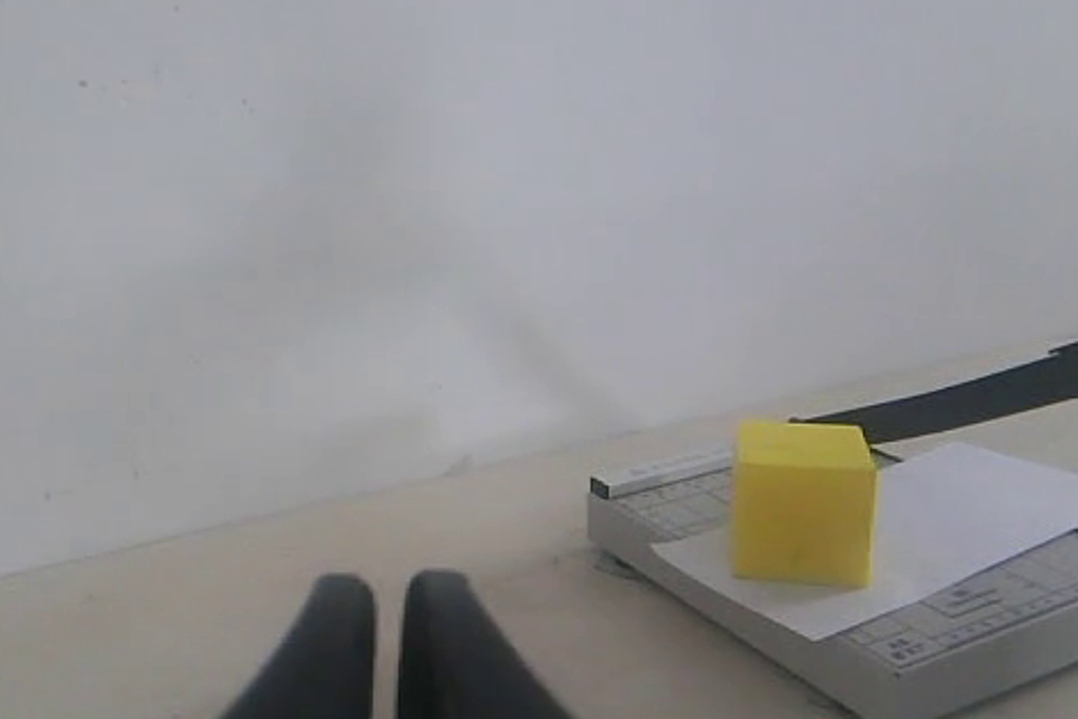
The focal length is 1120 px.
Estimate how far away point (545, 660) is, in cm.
55.3
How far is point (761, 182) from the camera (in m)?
0.811
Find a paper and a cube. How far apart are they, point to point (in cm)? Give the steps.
Paper: pixel (962, 509), depth ~ 60.8 cm
Cube: pixel (804, 493), depth ~ 53.2 cm
Offset in the image plane ~ 11.2 cm
Depth offset = 60.8 - 53.2 = 7.6 cm
Distance = sqrt(offset in the image plane**2 + depth offset**2) = sqrt(11.2**2 + 7.6**2) = 13.5 cm
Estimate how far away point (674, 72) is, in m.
0.760
